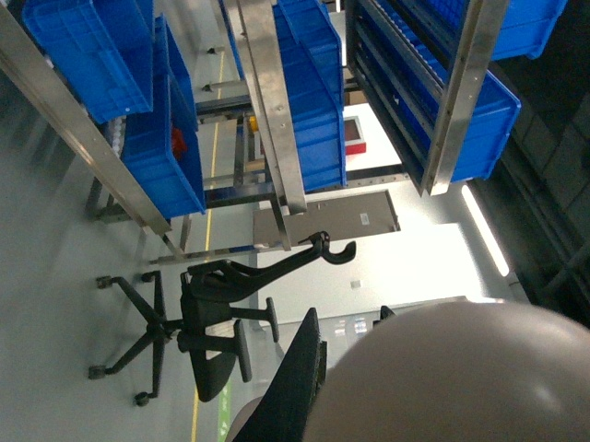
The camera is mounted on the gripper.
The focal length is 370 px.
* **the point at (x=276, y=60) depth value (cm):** 97
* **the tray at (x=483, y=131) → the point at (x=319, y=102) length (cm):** 56
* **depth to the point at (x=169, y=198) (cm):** 145
